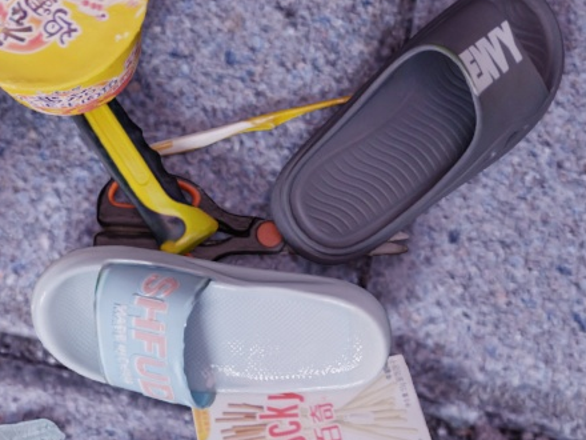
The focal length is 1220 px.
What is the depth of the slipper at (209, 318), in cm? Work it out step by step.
Edges: (30, 306), (386, 363)
True size across the line of sight ≈ 24.3 cm
Apparent size = √((386 − 30)² + (363 − 306)²) = 361 px
Distance from the camera = focal length × true size ÷ apparent size = 1220 × 24.3 ÷ 361 = 82.1 cm
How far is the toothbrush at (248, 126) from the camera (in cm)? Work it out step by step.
Edges: (155, 150), (348, 100)
True size across the line of sight ≈ 14.6 cm
Apparent size = √((348 − 155)² + (150 − 100)²) = 199 px
Distance from the camera = focal length × true size ÷ apparent size = 1220 × 14.6 ÷ 199 = 89.5 cm
